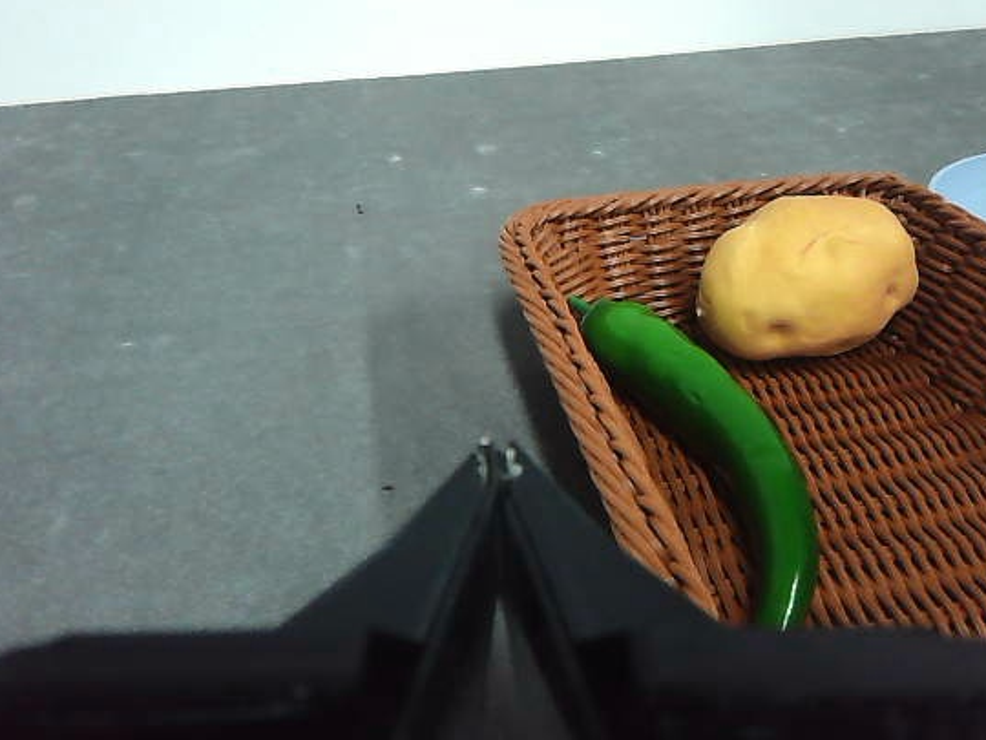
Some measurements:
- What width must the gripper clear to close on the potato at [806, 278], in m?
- roughly 0.082m
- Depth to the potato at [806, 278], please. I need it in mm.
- I'd say 307mm.
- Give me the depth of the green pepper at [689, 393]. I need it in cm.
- It's roughly 28.3cm from the lens.
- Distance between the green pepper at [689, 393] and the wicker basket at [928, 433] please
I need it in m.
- approx 0.095m
